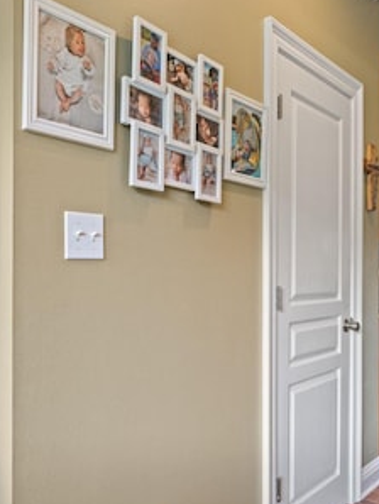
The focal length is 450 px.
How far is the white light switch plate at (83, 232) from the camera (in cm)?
115.5
